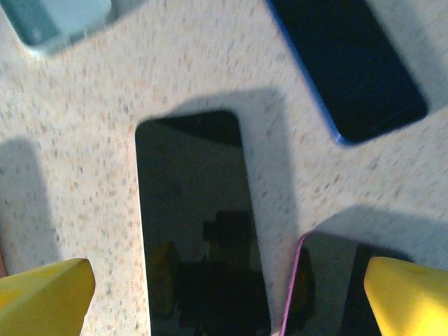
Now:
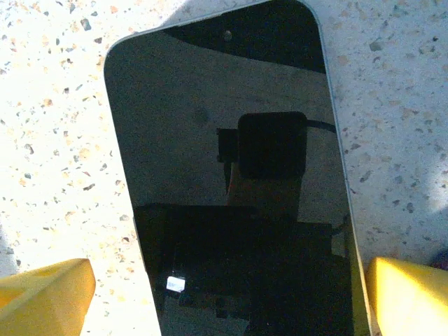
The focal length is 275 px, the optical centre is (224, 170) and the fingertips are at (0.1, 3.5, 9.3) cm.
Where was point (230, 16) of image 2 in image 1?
[200, 113]
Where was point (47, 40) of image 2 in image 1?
[103, 115]
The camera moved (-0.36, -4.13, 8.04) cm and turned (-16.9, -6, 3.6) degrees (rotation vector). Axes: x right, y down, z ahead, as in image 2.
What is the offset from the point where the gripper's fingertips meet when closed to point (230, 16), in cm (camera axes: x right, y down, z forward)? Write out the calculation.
Same point in image 1: (200, 113)
Lens distortion: small
Without the rotation = (200, 113) rotated by (16.9, 6, -3.6) degrees = (221, 21)
Parallax in x = 221 - 230 = -9 px, too small to triangulate
Depth ≈ 8.8 cm
Right of the camera = (x - centre x) · depth / focal length = (230 - 224) · 8.8 / 275 = 0.2 cm
Down from the camera = (y - centre y) · depth / focal length = (16 - 170) · 8.8 / 275 = -4.9 cm
Offset = (right, down, depth) - fingertips = (0.2, -4.9, 8.8) - (0.1, 3.5, 9.3) = (0.1, -8.4, -0.5) cm
If I closed now, would that point be between the fingertips? no
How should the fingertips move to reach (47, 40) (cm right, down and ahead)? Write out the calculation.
Same point in image 1: (103, 115)
Lens distortion: small
Without the rotation = (103, 115) rotated by (16.9, 6, -3.6) degrees = (120, 35)
Parallax in x = 120 - 47 = 73 px
Pixels from centre = 120 - 224 = -104 px
Depth = (focal length · move right - pixels from centre · move ahead) / parallax = (275 · (-0.36) - (-104) · 8.04) / 73 = (-99 - (-836.16)) / 73 = 737.16 / 73 = 10.1 cm
Right of the camera ≈ -6.6 cm
Down from the camera ≈ -4.9 cm
Offset = (right, down, depth) - fingertips = (-6.6, -4.9, 10.1) - (0.1, 3.5, 9.3) = (-6.7, -8.4, 0.8) cm
If I closed now, would that point be between the fingertips? no
